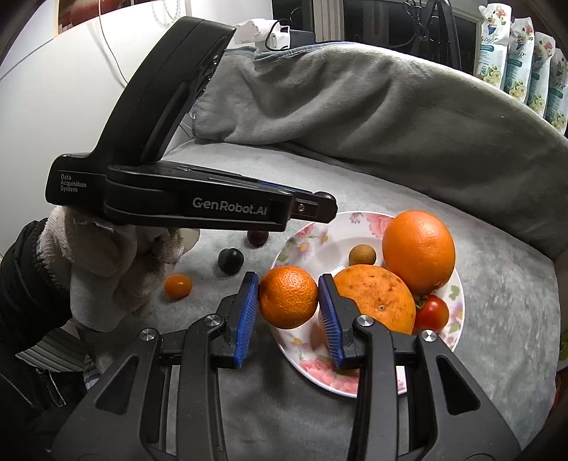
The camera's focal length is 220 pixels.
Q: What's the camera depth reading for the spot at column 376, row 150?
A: 28.8 cm
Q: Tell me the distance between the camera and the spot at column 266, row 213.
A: 8.8 cm
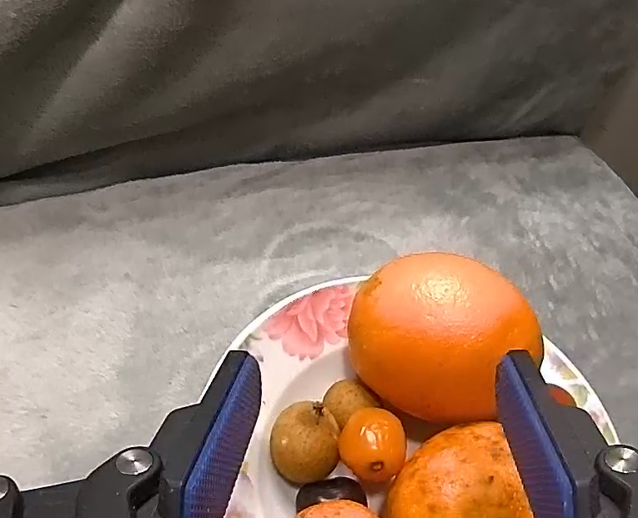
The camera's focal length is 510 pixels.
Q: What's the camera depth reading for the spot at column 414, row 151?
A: 35.9 cm
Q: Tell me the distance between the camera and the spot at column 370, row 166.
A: 33.4 cm
